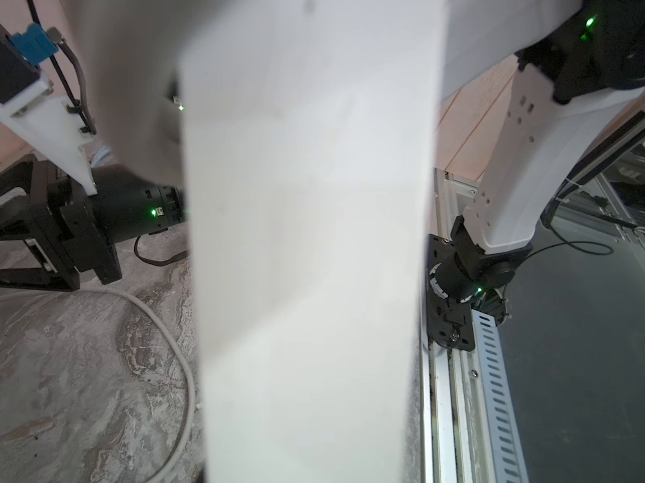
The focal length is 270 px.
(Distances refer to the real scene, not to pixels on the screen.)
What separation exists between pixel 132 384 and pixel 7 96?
28.1 cm

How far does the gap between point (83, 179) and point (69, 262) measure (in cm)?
5.1

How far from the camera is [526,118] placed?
0.818 ft

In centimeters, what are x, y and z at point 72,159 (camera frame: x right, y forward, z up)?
(-15.4, 15.2, 4.7)

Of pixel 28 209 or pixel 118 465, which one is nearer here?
pixel 28 209

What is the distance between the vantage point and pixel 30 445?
23.1 cm

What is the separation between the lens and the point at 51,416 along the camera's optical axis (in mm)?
247

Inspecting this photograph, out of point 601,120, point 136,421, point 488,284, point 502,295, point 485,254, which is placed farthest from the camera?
point 502,295

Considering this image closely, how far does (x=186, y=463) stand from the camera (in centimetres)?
26.3

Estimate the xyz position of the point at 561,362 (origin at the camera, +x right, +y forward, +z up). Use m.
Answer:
(0.365, 0.470, -0.176)

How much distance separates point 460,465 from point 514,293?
0.300m

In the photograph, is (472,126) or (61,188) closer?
(61,188)

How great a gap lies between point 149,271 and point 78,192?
0.231m

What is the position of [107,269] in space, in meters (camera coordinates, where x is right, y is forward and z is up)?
(-0.150, 0.174, -0.018)

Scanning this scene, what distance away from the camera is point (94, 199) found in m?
0.167

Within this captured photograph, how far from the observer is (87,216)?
0.153 m

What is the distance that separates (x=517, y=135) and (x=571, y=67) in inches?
2.78

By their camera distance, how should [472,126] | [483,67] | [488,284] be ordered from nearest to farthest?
[483,67]
[488,284]
[472,126]

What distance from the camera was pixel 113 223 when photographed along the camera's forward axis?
0.174 m

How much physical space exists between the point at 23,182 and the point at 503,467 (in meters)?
0.553

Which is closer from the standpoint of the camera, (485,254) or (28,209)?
(28,209)

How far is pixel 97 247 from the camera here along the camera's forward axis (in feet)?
0.535

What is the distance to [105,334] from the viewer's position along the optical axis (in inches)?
11.88
